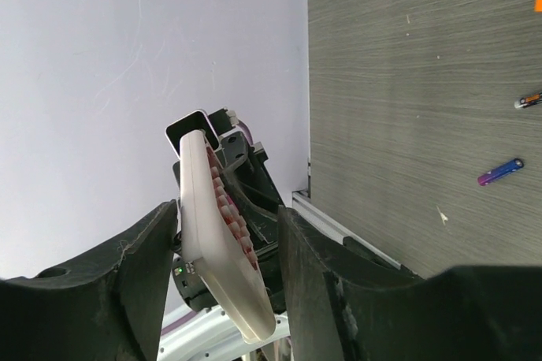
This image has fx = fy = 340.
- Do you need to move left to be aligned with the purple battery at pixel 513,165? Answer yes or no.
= No
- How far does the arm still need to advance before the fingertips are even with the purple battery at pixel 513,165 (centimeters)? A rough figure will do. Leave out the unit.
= 13
